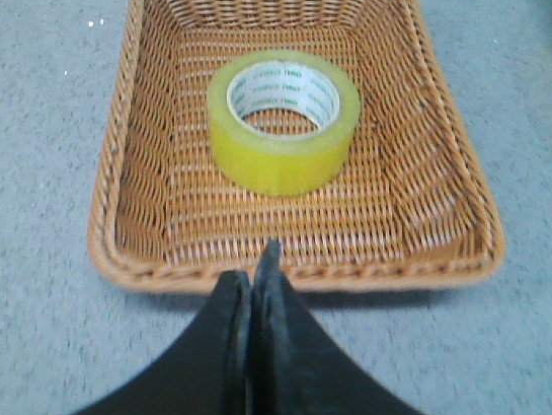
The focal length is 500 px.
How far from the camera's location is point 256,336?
10.5 cm

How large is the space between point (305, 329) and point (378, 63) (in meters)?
0.39

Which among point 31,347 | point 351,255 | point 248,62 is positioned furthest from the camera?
point 248,62

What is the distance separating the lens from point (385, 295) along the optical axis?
1.125ft

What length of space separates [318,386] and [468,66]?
491 mm

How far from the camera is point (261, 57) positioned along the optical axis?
383 mm

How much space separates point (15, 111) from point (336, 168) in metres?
0.28

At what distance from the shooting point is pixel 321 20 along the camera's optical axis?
0.49 meters

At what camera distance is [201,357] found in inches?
3.06

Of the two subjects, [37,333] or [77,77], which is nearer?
[37,333]

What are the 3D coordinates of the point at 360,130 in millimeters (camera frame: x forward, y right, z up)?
(419, 71, 65)

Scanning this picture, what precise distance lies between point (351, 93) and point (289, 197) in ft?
0.29

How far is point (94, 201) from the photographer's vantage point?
0.949 feet

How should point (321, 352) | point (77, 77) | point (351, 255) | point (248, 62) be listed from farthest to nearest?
point (77, 77) > point (248, 62) > point (351, 255) > point (321, 352)

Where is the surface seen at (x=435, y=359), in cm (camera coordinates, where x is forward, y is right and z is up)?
(32.1, 10.0, -9.5)

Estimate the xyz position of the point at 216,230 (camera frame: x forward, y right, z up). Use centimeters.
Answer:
(34.9, -4.2, -1.6)

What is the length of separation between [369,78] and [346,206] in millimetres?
141

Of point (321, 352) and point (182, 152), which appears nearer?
point (321, 352)

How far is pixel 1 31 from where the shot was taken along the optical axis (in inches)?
18.66

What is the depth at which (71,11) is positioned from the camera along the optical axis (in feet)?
1.64

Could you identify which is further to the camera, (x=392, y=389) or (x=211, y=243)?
(x=211, y=243)

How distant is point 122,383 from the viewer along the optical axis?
29.7cm

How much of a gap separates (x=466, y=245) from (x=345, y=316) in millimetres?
88
